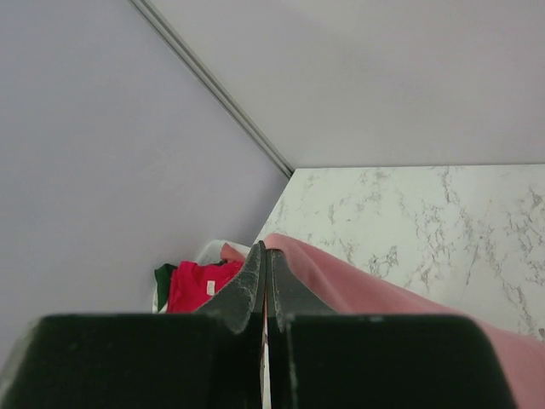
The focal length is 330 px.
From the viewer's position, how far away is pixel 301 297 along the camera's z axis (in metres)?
0.087

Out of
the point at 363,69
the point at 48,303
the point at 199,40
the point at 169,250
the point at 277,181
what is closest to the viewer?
the point at 363,69

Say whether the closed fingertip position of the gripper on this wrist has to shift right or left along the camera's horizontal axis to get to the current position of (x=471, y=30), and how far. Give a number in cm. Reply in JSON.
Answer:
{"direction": "right", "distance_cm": 30.0}

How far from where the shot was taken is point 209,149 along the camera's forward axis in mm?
946

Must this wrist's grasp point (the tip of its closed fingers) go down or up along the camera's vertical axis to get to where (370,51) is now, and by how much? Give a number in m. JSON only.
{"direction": "up", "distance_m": 0.301}

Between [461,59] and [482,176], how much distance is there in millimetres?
263

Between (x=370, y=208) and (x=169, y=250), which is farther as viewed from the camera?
(x=169, y=250)

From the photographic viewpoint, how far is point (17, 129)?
657 mm

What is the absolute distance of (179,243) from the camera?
91.1cm

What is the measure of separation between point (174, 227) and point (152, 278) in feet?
0.474

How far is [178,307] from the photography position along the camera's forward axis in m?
0.834

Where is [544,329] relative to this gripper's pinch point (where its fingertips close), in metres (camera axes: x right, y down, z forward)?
(0.398, 0.159, 0.329)

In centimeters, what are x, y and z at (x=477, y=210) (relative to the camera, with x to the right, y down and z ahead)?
(40.3, 0.9, 64.5)

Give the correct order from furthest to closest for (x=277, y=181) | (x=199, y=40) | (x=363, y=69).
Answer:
(x=277, y=181) → (x=199, y=40) → (x=363, y=69)

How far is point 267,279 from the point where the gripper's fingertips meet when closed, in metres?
0.047

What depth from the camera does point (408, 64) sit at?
58.7 centimetres

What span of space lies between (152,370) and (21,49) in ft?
2.781

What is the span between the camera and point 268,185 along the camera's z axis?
1101 mm

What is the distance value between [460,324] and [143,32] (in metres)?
0.933

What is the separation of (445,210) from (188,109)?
674 millimetres

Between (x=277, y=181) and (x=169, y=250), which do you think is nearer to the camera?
(x=169, y=250)

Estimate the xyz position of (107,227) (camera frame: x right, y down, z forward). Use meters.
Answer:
(-0.387, 0.053, 0.786)

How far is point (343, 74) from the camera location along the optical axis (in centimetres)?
68.0

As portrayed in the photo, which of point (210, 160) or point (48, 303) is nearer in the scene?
point (48, 303)

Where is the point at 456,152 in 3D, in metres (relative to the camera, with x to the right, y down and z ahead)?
(0.395, -0.114, 0.705)

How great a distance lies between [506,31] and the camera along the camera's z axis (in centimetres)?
46.9

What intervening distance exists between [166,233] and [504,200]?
2.524ft
